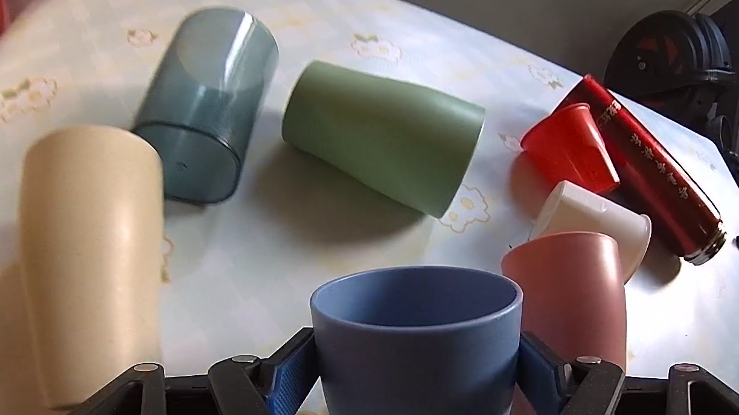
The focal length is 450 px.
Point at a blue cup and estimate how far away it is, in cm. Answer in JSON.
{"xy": [415, 347], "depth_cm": 10.2}
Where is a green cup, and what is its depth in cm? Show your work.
Pixel: (401, 138)
Endpoints: (290, 98), (467, 165)
Apparent span = √((467 − 290)² + (165 − 98)²) = 189 px
Physical span ≈ 10.2 cm
Depth = focal length × physical span / apparent span = 450 × 10.2 / 189 = 24.3 cm
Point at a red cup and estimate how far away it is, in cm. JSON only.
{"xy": [566, 146], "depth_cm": 31.8}
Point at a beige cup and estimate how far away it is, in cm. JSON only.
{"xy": [90, 206], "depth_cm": 13.6}
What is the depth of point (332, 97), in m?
0.231
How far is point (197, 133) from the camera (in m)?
0.179
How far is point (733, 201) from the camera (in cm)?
53.8
